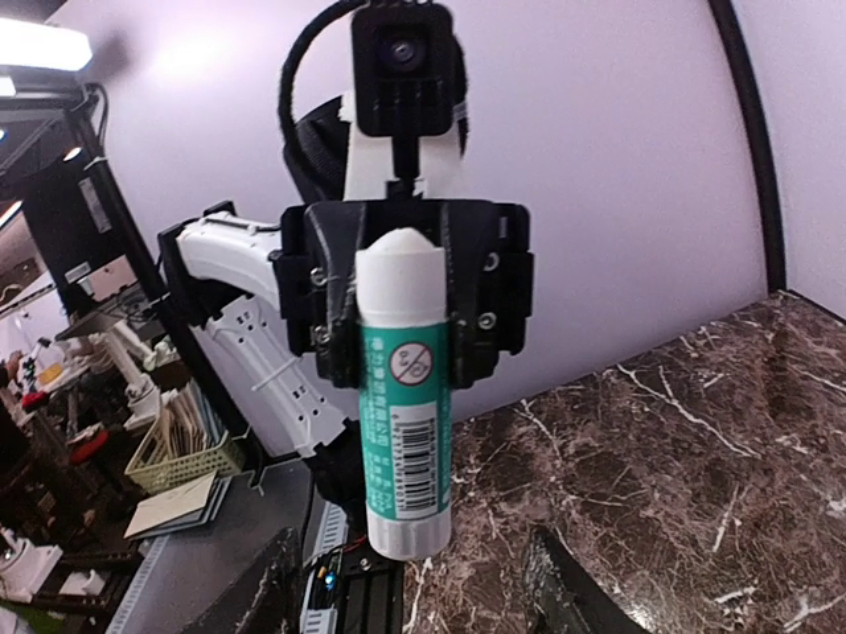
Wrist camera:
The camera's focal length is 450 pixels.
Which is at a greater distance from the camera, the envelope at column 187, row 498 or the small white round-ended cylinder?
The more distant is the envelope.
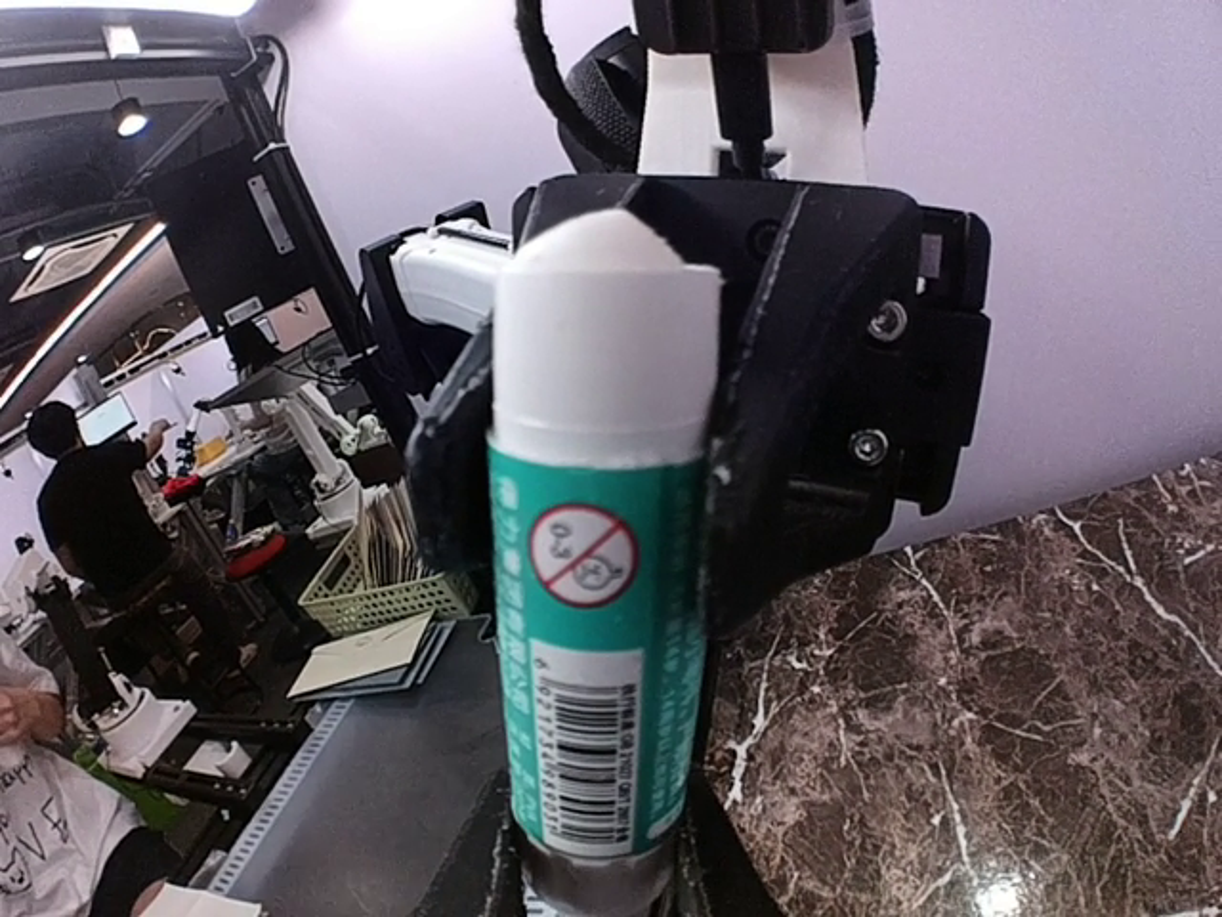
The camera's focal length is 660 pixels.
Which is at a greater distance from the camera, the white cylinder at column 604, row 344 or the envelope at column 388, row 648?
The more distant is the envelope.
